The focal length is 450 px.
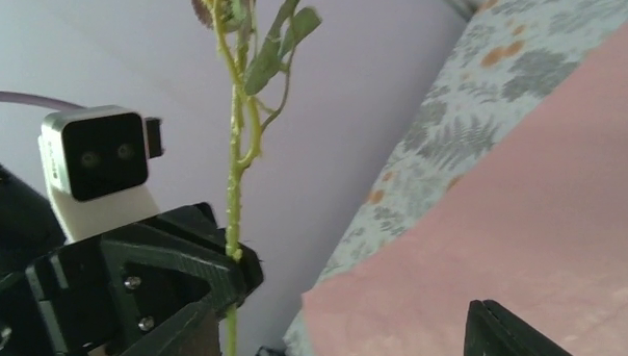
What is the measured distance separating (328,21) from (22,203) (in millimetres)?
583

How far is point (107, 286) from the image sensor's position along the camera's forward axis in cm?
22.9

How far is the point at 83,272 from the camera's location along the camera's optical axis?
218 millimetres

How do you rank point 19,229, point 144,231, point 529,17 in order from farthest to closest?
point 529,17
point 19,229
point 144,231

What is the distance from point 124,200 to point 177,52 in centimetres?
48.1

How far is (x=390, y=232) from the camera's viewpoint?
657 millimetres

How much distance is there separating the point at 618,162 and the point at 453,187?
21.1 cm

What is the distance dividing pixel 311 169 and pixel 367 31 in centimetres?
26.1

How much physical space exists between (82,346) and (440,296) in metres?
0.38

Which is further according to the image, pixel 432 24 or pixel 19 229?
pixel 432 24

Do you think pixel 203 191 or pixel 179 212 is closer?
pixel 179 212

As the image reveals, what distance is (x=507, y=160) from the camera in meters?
0.53

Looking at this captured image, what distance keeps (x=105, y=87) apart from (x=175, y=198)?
0.608ft

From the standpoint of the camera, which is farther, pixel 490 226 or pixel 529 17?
pixel 529 17

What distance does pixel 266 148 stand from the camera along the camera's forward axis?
734 mm

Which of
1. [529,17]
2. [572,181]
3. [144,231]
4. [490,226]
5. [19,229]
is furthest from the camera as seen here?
[529,17]

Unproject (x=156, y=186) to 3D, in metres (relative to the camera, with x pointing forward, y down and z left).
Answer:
(0.680, 0.013, 0.234)

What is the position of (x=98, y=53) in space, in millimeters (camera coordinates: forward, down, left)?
(634, -174, 301)

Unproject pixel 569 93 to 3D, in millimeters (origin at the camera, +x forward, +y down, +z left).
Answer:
(507, -100, -302)

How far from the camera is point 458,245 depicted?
0.53 metres

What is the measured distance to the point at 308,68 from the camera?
2.438ft

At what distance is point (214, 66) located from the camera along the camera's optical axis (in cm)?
69.1

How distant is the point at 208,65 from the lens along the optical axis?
2.256ft
